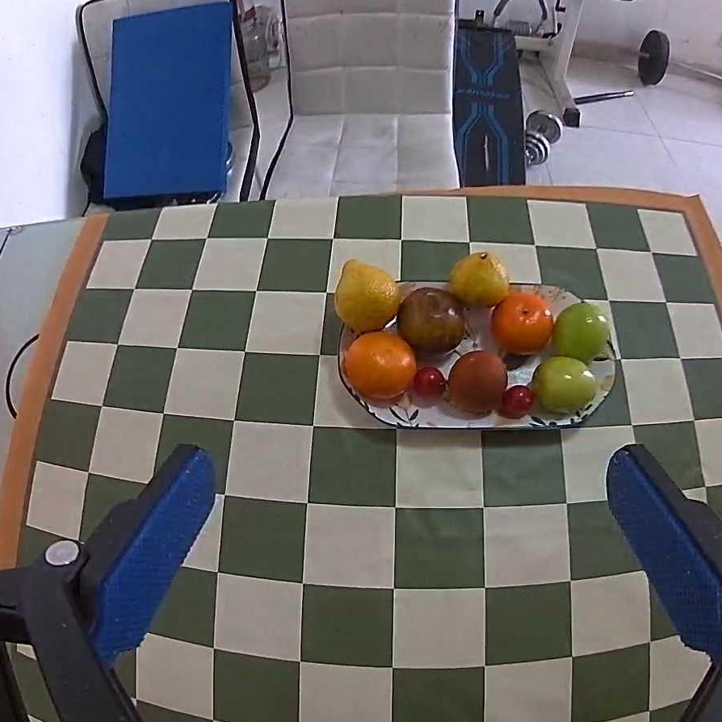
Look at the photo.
With the gripper camera view in mind, would the yellow pear at <367, 295> be narrower than 3 centimeters?
no

Direction check: does moving the brown fruit at <476, 379> to the yellow pear at <367, 295> mean going left or right in the image?
left

If the camera stays put, does the whole plate at <567, 420> need to go right or left to end up horizontally centred?
left

Which side of the image would the whole plate at <567, 420> move toward on its way to the small red fruits at <427, 379>, the left or the right?
left

